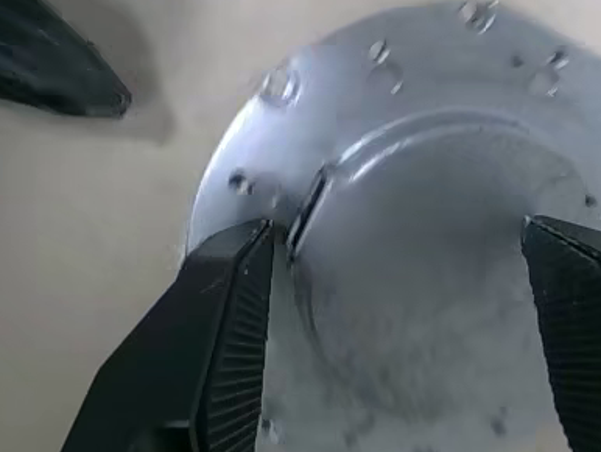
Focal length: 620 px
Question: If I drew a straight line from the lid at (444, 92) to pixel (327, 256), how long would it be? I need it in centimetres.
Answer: 3.4 cm

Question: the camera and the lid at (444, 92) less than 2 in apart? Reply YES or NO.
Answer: NO

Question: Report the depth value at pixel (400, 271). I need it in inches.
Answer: 4.0 in

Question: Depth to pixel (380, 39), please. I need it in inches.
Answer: 4.0 in

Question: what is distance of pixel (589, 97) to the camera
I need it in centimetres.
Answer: 10.7 cm

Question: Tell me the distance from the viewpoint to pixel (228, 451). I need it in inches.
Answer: 2.7 in

